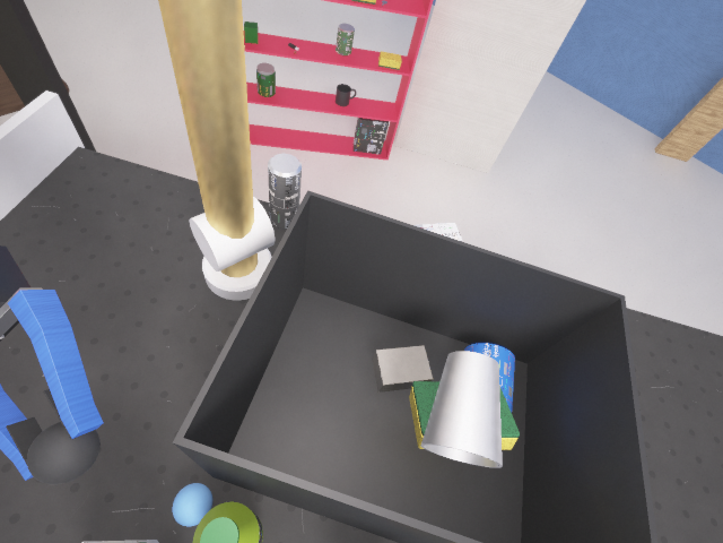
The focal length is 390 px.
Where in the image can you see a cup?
(467, 412)

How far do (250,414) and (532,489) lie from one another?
38.4 cm

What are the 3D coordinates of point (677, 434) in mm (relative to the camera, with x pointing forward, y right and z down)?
(623, 498, 257)

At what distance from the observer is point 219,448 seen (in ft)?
1.47

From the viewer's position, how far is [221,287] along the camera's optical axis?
1.957 ft

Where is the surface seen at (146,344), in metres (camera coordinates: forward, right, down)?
(0.564, -0.307, 0.104)

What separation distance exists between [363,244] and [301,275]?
12.7 cm

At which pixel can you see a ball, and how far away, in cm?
(192, 503), 43.5 cm

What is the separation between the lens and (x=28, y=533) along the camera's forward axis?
1.414 feet

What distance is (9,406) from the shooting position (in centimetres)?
31.0

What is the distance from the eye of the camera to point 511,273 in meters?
0.49

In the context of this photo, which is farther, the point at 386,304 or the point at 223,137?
the point at 386,304

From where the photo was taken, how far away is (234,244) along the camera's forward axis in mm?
530

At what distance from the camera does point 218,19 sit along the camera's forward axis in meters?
0.30

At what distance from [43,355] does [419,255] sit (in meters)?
0.39

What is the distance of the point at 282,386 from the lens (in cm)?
56.0

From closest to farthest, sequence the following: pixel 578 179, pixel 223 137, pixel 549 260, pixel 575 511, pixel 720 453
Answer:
1. pixel 223 137
2. pixel 575 511
3. pixel 720 453
4. pixel 549 260
5. pixel 578 179

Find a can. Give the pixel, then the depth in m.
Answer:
(284, 188), 0.630 m

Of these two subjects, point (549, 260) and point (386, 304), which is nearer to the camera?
point (386, 304)

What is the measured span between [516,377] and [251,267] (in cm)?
45.2
